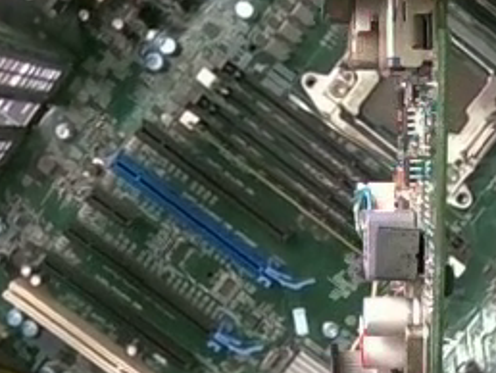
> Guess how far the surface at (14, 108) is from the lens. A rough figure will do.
0.35 metres.
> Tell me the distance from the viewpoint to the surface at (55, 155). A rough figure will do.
0.39 metres.
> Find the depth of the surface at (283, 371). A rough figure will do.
0.38 metres.
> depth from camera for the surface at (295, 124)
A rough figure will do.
0.37 metres.
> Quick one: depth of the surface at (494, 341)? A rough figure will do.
0.37 metres.
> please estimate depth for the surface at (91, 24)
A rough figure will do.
0.38 metres.
